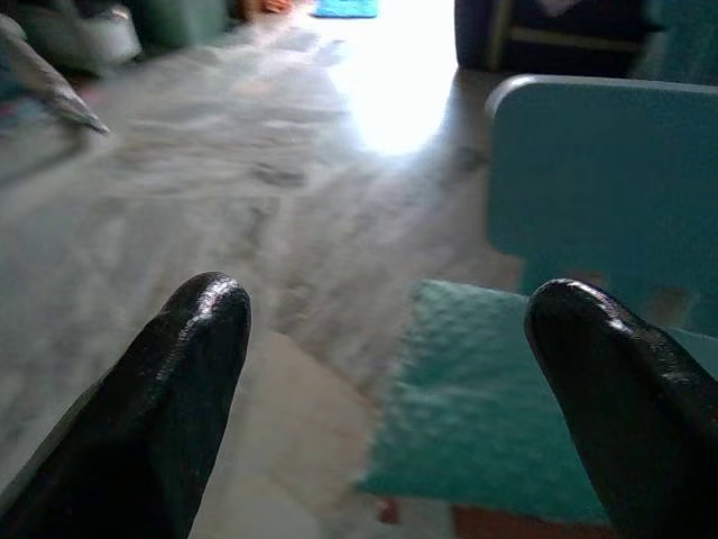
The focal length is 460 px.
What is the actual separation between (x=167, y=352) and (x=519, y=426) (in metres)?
0.382

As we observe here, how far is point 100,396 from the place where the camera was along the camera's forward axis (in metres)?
0.061

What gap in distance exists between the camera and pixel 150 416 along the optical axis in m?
0.060

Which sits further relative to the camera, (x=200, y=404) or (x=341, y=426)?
(x=341, y=426)

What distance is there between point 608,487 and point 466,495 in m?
0.360

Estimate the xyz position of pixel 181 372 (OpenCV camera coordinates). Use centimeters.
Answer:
(-2.7, 1.5, 6.8)

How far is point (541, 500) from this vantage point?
379 millimetres

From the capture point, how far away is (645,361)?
6.8cm

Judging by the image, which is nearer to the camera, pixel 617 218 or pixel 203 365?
pixel 203 365

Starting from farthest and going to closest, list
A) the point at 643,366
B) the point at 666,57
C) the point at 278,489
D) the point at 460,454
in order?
the point at 666,57
the point at 278,489
the point at 460,454
the point at 643,366

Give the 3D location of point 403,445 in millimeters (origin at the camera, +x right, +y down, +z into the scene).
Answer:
(37, 156, 415)

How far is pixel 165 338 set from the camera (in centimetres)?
7.2

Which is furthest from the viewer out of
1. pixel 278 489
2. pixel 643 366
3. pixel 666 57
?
pixel 666 57

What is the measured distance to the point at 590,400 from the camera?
82 mm

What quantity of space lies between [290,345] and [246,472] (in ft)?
0.877

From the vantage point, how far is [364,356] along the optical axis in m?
0.976

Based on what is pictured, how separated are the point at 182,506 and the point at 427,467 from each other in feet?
1.200

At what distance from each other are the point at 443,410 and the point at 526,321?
33.4cm

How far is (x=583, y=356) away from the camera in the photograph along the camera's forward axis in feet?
0.276

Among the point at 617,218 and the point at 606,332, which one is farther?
the point at 617,218

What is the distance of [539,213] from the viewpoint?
1.526 feet

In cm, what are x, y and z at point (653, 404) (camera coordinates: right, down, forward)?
(4.1, 1.9, 6.5)
